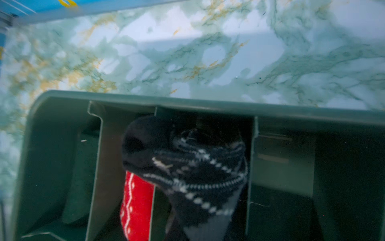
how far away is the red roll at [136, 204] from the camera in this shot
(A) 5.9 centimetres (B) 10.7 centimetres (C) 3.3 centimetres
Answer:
(B) 10.7 centimetres
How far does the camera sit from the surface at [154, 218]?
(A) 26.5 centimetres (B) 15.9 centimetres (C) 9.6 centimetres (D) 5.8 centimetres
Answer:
(C) 9.6 centimetres
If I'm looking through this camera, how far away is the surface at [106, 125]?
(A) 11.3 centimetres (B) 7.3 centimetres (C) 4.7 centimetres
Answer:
(A) 11.3 centimetres
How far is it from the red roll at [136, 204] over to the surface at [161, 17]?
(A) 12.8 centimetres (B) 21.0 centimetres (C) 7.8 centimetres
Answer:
(B) 21.0 centimetres
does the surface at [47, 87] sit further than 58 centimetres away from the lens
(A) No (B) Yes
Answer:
(A) No
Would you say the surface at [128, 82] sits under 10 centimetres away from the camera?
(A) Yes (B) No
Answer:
(B) No
